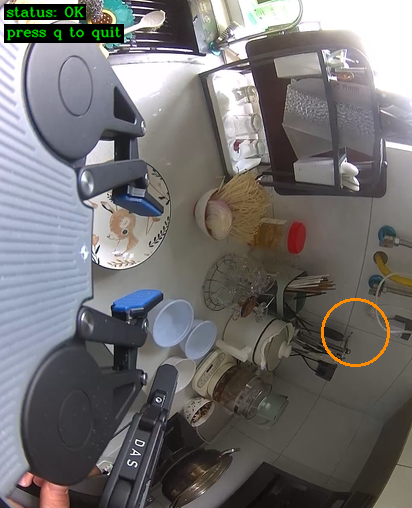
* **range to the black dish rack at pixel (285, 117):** 16.2 inches.
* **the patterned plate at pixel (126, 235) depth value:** 15.8 inches.
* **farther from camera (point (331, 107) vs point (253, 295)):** Point (253, 295).
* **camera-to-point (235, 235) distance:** 21.3 inches.
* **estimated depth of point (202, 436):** 34.8 inches.
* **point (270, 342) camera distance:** 26.2 inches.
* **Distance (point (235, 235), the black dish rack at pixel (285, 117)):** 11.2 inches.
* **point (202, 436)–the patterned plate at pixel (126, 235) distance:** 40.3 inches.
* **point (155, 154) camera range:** 17.0 inches.
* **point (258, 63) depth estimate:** 15.9 inches.
